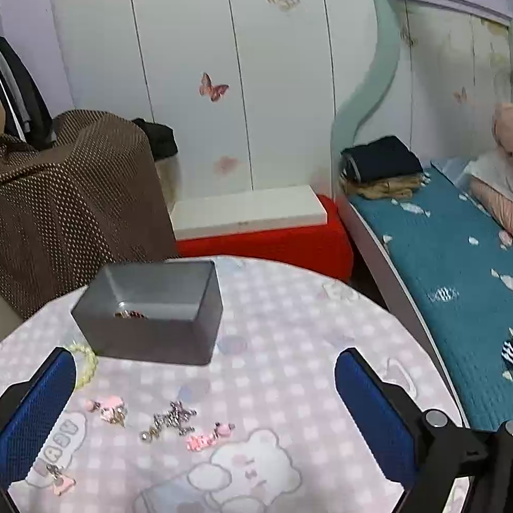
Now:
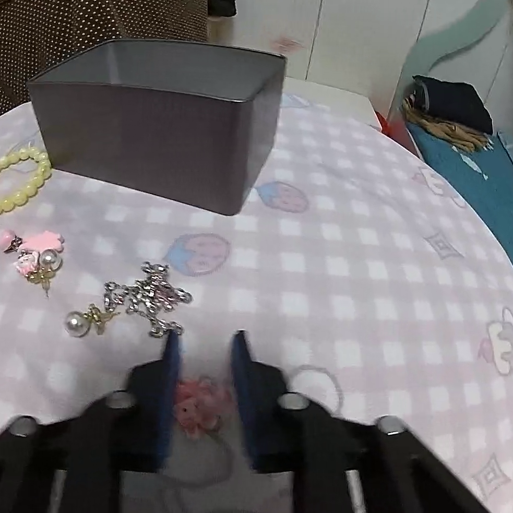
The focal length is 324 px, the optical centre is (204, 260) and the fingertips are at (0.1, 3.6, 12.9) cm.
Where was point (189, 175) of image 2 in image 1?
[179, 352]
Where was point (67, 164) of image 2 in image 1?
[105, 352]
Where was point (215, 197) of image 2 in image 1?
[195, 359]
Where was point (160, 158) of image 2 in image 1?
[162, 347]
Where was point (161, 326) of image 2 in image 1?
[184, 430]
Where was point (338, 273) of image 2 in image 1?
[267, 379]
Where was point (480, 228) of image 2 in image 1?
[370, 310]
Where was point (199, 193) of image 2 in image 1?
[186, 359]
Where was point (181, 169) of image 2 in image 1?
[174, 350]
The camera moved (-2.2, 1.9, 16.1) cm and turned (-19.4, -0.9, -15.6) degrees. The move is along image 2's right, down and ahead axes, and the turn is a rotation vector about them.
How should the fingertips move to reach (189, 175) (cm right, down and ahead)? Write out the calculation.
Match in image 1: (179, 352)
Lens distortion: too large to triangulate
Estimated depth ≈ 16.5 cm
Right of the camera ≈ -0.8 cm
Down from the camera ≈ -4.5 cm
Offset = (right, down, depth) - fingertips = (-0.8, -4.5, 16.5) - (0.1, 3.6, 12.9) = (-0.9, -8.1, 3.6) cm
Would the fingertips close on that exact spot? no
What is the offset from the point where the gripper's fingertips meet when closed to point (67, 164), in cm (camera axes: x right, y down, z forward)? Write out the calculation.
Match in image 1: (105, 352)
Lens distortion: too large to triangulate
Estimated depth ≈ 19.8 cm
Right of the camera ≈ -9.3 cm
Down from the camera ≈ -6.6 cm
Offset = (right, down, depth) - fingertips = (-9.3, -6.6, 19.8) - (0.1, 3.6, 12.9) = (-9.4, -10.2, 6.9) cm
Would the fingertips close on that exact spot? no
